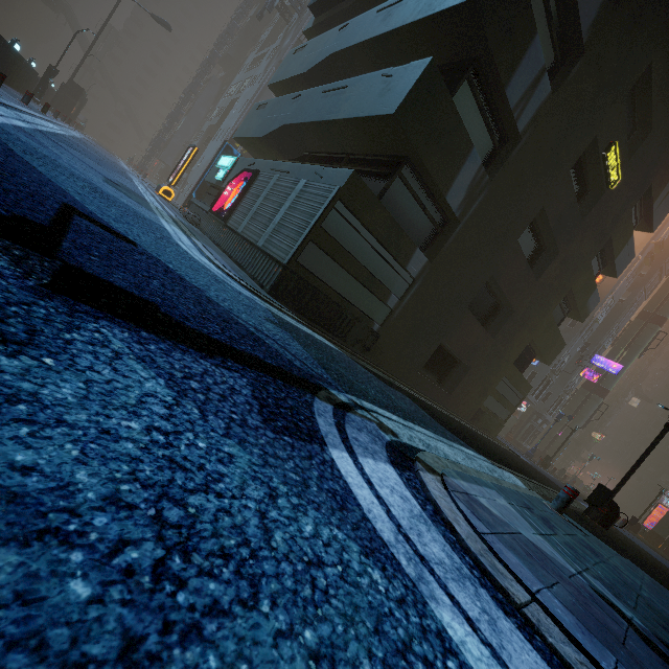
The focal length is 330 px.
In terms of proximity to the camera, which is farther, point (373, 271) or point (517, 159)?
point (517, 159)

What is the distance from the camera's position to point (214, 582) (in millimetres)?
844

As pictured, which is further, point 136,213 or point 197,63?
point 197,63

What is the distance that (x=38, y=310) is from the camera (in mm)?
1403

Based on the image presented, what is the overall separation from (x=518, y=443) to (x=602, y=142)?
28.2m

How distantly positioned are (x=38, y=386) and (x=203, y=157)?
37.5 m

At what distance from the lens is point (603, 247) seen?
1680 cm

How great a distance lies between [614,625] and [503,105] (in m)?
11.3

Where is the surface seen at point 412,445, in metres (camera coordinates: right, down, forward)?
(0.89, 1.27, 3.81)

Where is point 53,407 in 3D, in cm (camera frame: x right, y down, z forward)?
(-85, 22, 101)

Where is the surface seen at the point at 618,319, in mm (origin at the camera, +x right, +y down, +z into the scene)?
(26978, -1441, 31797)

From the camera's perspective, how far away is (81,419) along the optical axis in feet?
3.39

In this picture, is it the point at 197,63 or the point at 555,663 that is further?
the point at 197,63

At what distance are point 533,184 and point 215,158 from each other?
19.7 meters

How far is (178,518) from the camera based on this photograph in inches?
37.0

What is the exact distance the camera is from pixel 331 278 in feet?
28.8

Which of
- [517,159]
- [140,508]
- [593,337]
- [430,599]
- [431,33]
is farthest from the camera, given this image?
[593,337]

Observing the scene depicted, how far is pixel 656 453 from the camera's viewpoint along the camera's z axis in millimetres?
72625

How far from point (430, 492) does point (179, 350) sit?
2058mm

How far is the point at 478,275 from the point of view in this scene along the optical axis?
38.8 ft

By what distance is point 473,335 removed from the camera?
13352 mm

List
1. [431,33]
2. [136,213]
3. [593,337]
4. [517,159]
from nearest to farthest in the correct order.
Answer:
[136,213], [431,33], [517,159], [593,337]

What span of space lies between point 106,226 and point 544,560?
5.25 metres
